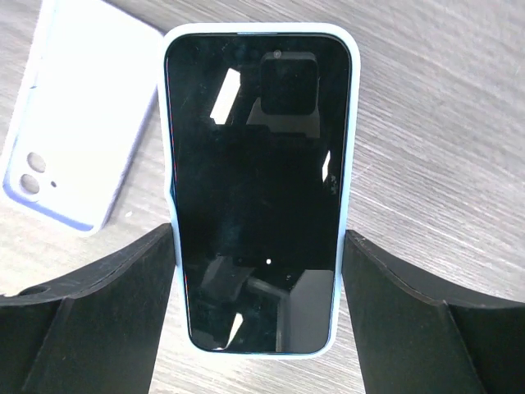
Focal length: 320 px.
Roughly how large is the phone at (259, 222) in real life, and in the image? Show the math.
True span ≈ 14.9 cm
Endpoints: (259, 23), (259, 356)
Span in pixels = 356 − 23 = 333 px
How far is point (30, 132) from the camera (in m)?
0.220
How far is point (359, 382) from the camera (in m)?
0.273
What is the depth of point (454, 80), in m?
0.206
